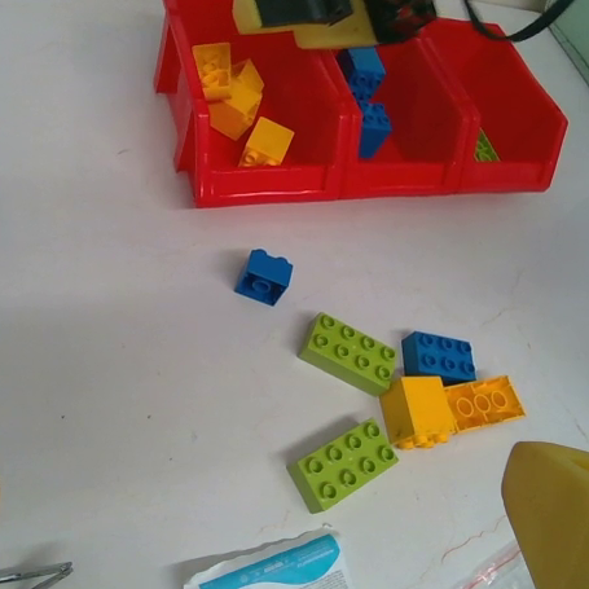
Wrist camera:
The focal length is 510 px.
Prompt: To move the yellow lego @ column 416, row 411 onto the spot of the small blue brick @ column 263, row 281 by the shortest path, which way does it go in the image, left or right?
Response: Left.

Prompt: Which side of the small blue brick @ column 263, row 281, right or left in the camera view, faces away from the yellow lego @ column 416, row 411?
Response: Left.

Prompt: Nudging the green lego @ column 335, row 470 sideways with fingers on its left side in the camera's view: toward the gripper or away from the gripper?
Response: Away from the gripper.

